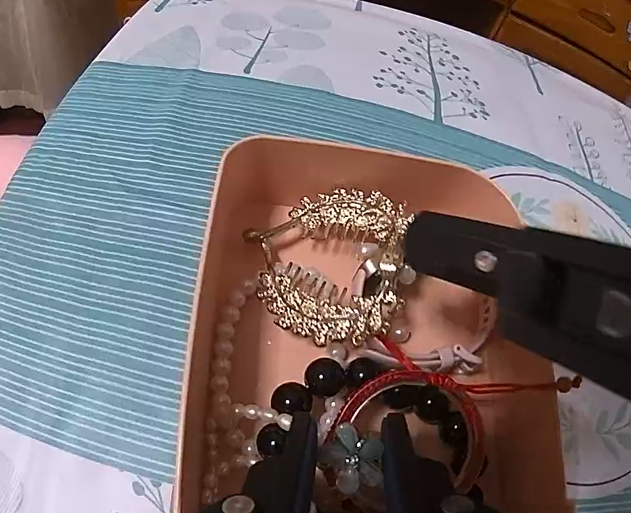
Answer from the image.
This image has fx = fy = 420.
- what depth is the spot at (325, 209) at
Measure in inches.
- 7 inches
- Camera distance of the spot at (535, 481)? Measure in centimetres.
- 13 centimetres
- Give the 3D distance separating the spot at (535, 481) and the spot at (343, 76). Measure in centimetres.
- 26 centimetres
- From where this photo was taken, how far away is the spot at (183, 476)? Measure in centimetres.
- 11 centimetres
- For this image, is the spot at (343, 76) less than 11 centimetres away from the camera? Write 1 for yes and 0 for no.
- 0
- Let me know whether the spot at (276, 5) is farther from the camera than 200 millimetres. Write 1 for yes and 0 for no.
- 1
